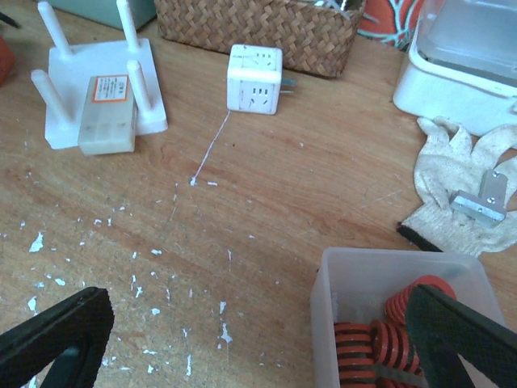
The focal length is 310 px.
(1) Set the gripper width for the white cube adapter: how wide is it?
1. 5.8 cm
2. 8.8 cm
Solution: 1.
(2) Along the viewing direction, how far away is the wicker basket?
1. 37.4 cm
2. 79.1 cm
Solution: 1.
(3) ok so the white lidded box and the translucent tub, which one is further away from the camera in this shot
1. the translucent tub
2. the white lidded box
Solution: 2.
